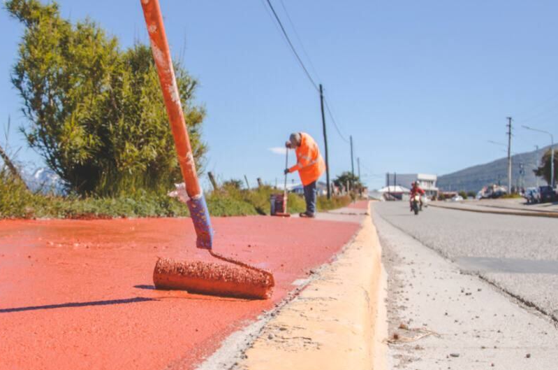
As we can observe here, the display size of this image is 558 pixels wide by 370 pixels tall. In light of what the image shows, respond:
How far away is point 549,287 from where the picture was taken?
4.33m

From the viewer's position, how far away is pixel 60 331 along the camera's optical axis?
1.90m

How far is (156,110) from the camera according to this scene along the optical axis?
11.7 m

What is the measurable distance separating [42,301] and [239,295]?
867 mm

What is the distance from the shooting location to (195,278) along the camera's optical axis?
2.88 meters

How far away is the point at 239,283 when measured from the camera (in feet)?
9.16

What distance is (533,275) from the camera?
4944 mm

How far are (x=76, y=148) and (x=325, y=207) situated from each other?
1883cm

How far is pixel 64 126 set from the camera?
34.3 ft

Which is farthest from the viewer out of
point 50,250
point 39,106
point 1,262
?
point 39,106

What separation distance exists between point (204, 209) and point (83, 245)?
2.42 m

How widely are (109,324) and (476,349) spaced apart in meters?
1.54

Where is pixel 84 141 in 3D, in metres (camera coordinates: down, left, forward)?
(-0.77, 3.45, 10.75)

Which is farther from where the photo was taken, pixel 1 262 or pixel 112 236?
pixel 112 236

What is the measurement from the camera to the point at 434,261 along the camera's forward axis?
639 centimetres

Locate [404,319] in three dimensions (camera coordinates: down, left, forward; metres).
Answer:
(0.71, -0.66, 3.25)

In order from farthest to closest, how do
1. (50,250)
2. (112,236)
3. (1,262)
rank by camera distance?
(112,236) > (50,250) > (1,262)

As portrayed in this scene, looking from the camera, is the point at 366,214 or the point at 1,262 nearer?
the point at 1,262

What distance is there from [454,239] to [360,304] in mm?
7148

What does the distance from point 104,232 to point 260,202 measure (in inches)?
464

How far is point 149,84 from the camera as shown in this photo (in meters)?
12.0

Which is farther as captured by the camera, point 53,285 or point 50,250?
point 50,250

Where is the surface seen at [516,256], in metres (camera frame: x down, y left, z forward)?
(0.75, -2.51, 6.57)
